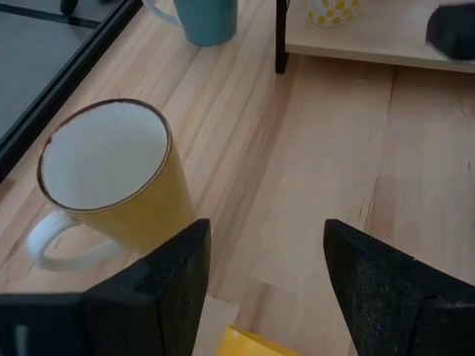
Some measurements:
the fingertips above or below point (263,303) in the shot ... above
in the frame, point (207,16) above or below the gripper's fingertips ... above
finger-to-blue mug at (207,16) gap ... 0.377 m
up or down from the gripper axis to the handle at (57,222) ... down
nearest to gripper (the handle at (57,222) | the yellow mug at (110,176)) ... the yellow mug
